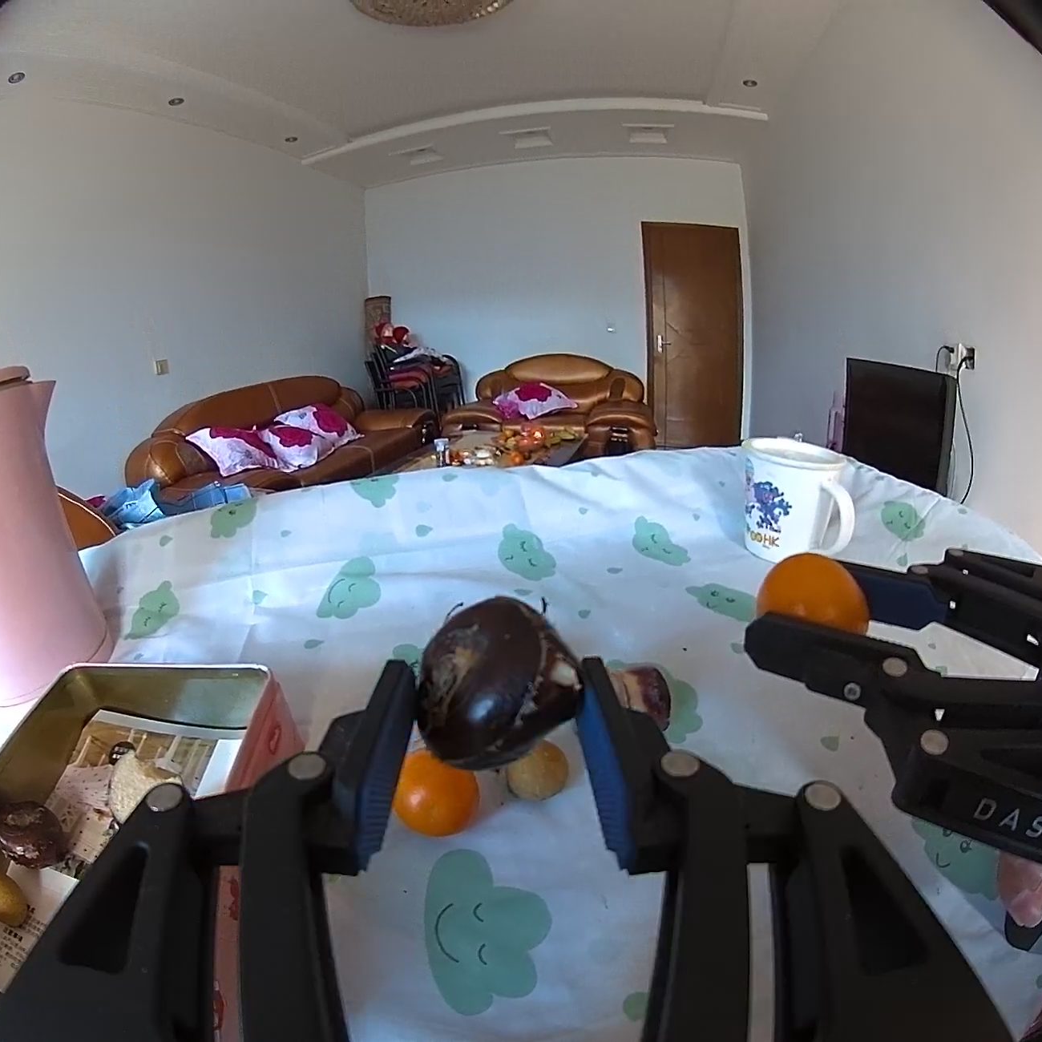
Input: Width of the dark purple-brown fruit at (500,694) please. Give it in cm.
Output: Maybe 3.9 cm.
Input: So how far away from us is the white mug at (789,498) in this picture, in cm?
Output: The depth is 35.1 cm.
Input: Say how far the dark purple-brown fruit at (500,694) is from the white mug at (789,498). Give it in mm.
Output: About 356 mm, straight-line.
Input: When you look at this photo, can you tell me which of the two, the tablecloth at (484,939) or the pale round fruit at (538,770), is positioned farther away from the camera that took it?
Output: It's the pale round fruit.
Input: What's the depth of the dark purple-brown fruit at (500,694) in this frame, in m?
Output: Estimated at 0.101 m.
